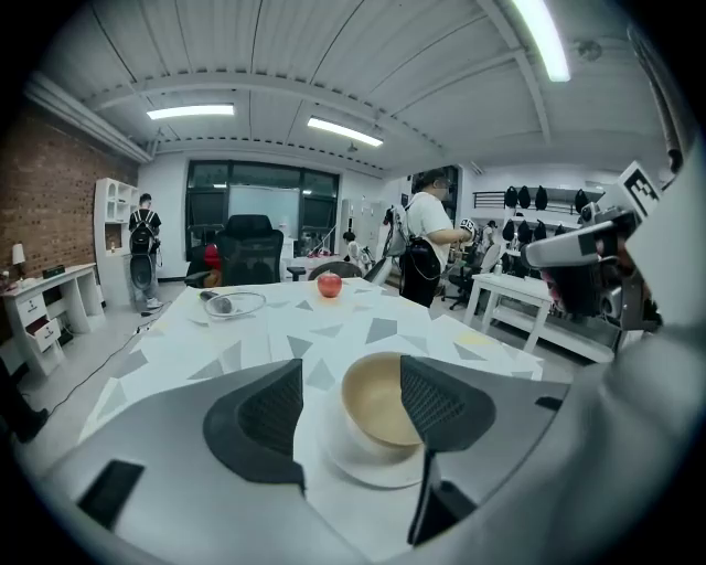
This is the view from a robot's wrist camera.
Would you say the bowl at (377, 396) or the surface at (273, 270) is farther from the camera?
The surface at (273, 270), I'd say.
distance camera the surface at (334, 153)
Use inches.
It's 134.1 in away.
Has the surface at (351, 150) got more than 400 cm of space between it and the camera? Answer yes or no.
No.
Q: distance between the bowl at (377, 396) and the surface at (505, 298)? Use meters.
Best guess: 3.051 m.
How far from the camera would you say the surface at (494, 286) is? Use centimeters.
Approximately 94.3 cm.
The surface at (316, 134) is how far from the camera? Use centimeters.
255.9 cm, roughly.
